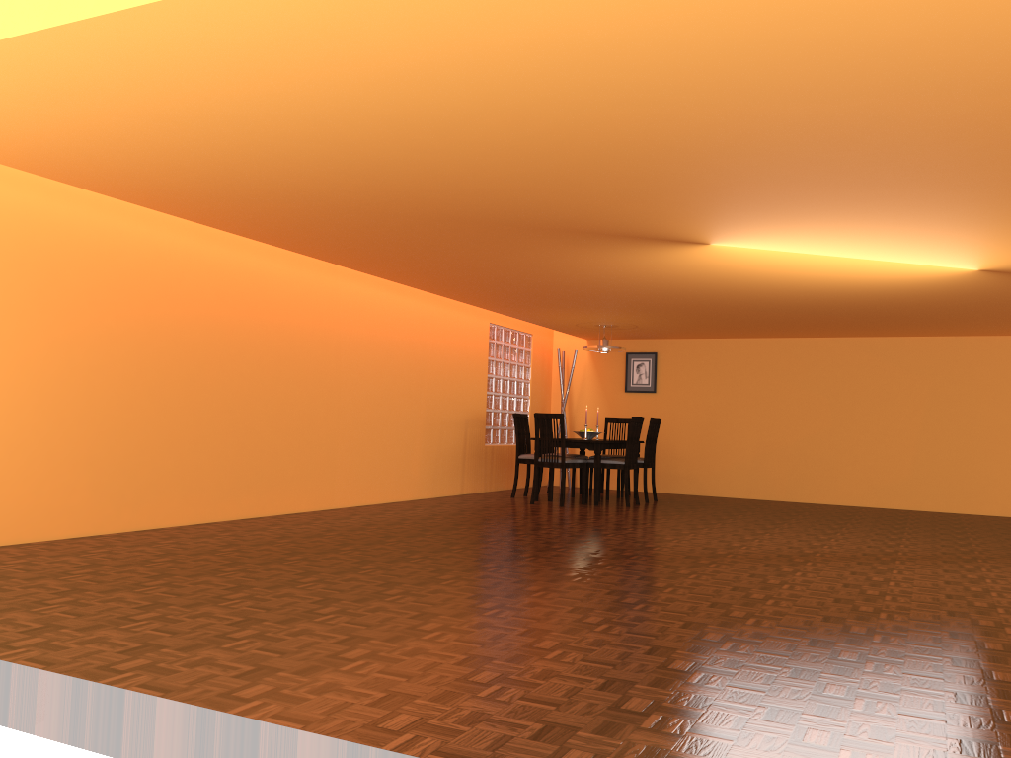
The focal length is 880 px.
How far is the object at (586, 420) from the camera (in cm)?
811.4
